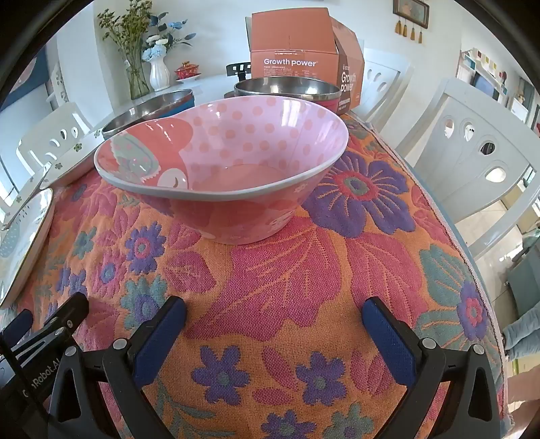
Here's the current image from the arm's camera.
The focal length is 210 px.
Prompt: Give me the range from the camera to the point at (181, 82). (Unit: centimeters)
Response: 57.4

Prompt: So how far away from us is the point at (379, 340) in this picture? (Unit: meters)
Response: 0.080

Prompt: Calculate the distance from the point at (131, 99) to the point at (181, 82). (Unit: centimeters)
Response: 23.5

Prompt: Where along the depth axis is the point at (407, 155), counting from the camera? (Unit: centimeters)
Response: 40.4

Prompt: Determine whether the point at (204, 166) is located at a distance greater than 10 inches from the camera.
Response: Nope.

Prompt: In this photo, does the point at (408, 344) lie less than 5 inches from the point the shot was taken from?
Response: Yep.

